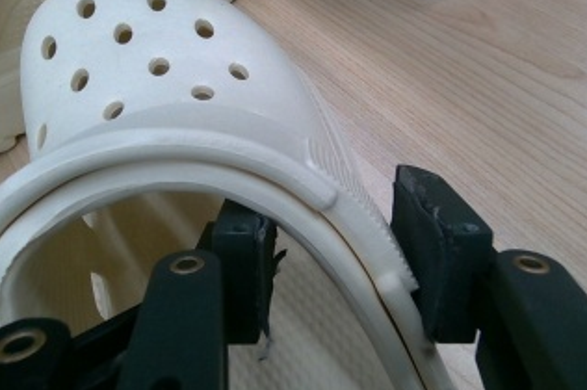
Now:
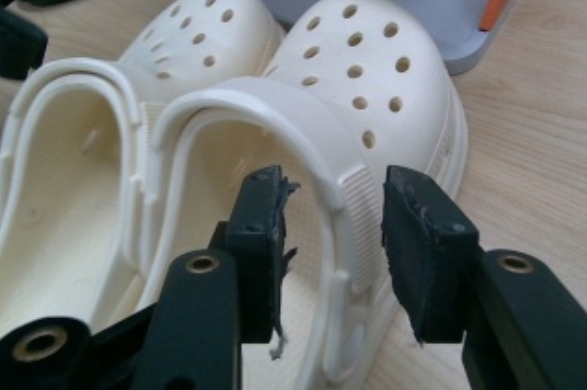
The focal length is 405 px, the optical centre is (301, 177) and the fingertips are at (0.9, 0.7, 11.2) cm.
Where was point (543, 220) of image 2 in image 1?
[480, 182]
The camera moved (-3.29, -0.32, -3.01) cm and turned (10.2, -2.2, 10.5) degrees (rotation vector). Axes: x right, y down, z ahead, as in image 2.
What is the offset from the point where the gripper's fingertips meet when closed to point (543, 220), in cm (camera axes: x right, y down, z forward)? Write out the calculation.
Match in image 1: (480, 182)
Lens distortion: small
With the camera's turn undone = (480, 182) rotated by (-10.2, 2.2, -10.5) degrees = (506, 220)
Parallax in x = 506 - 543 = -37 px
Pixels from centre = 506 - 301 = 205 px
Depth = (focal length · move right - pixels from centre · move ahead) / parallax = (405 · (-3.29) - 205 · (-3.01)) / (-37) = (-1332.45 - (-617.05)) / (-37) = -715.4 / (-37) = 19.3 cm
Right of the camera = (x - centre x) · depth / focal length = (543 - 301) · 19.3 / 405 = 11.5 cm
Down from the camera = (y - centre y) · depth / focal length = (220 - 177) · 19.3 / 405 = 2.0 cm
From the fingertips = (right, down, depth) - fingertips = (11.5, 2.0, 19.3) - (0.9, 0.7, 11.2) = (10.6, 1.3, 8.1) cm
Between the fingers? no
